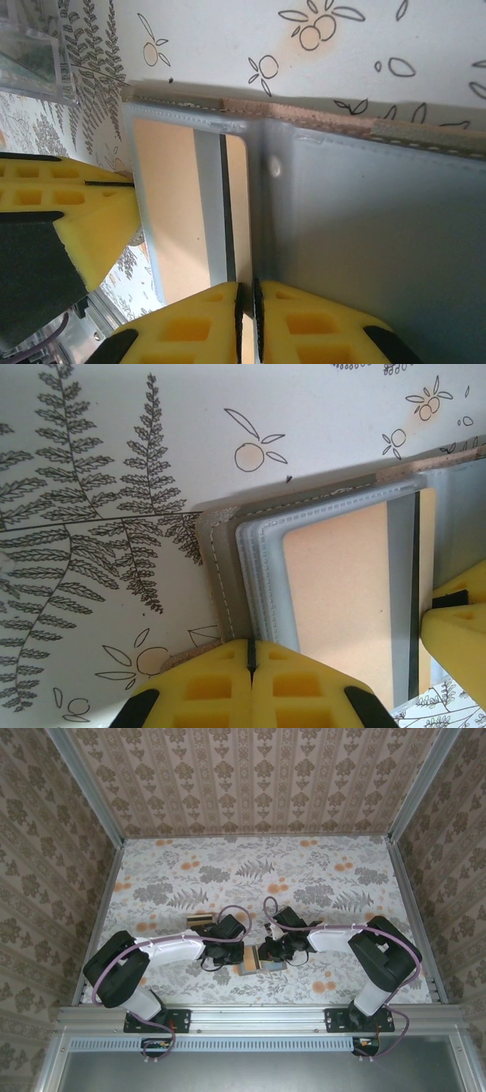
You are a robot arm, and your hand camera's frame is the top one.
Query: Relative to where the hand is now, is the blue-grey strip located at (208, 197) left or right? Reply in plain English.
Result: In this image, the blue-grey strip located at (208, 197) sits on the gripper's left.
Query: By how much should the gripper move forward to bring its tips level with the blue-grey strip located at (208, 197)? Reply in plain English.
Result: Moving straight along its axis, the tool tip reaches the level of the blue-grey strip located at (208, 197) after 12 millimeters.
